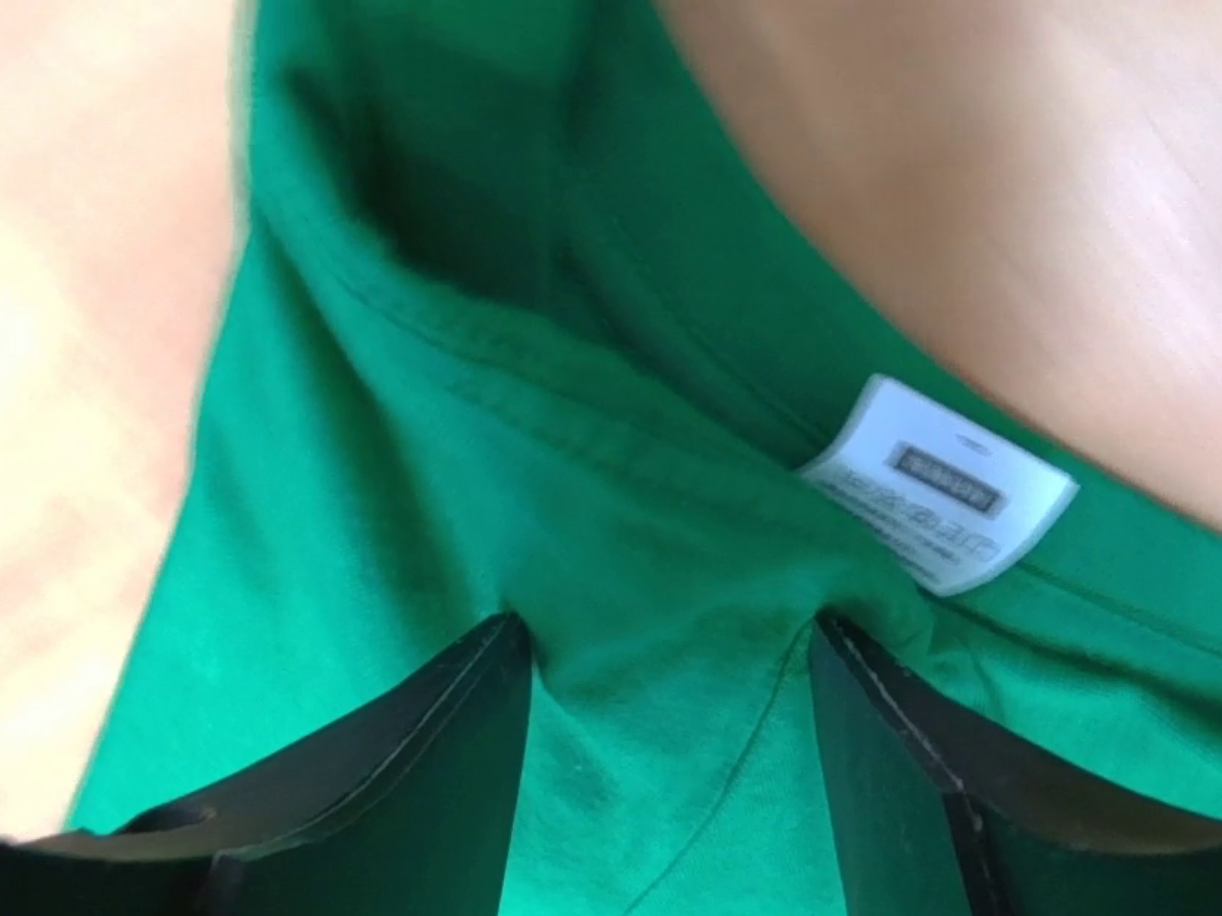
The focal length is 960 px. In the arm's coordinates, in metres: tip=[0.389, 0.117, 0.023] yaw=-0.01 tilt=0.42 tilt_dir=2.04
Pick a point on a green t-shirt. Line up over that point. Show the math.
Green t-shirt: pixel (548, 359)
Spot straight below the gripper: (674, 638)
Gap right in the image ≈ -0.015 m
Gap up in the image ≈ 0.045 m
Image right, in the arm's axes = (cos(yaw), sin(yaw)) = (cos(-0.01), sin(-0.01)) = (1.000, -0.010)
Image up, in the arm's axes = (-sin(yaw), cos(yaw)) = (0.010, 1.000)
Move = gap right * image right + gap up * image up = -0.015 * (1.000, -0.010) + 0.045 * (0.010, 1.000) = (-0.015, 0.045) m
Target = tip + move = (0.389, 0.117) + (-0.015, 0.045) = (0.374, 0.162) m
Length of the move = sqrt((-0.015)^2 + 0.045^2) = 0.047 m
Already lined up (within 0.02 m)? 0.047 >= 0.02, so no
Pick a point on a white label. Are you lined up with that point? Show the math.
White label: pixel (956, 497)
Spot straight below the gripper: (674, 638)
Gap right in the image ≈ 0.041 m
Gap up in the image ≈ 0.025 m
Image right, in the arm's axes = (cos(yaw), sin(yaw)) = (cos(-0.01), sin(-0.01)) = (1.000, -0.010)
Image up, in the arm's axes = (-sin(yaw), cos(yaw)) = (0.010, 1.000)
Move = gap right * image right + gap up * image up = 0.041 * (1.000, -0.010) + 0.025 * (0.010, 1.000) = (0.041, 0.025) m
Target = tip + move = (0.389, 0.117) + (0.041, 0.025) = (0.430, 0.142) m
Length of the move = sqrt(0.041^2 + 0.025^2) = 0.048 m
Lined up (within 0.02 m)? 0.048 >= 0.02, so no
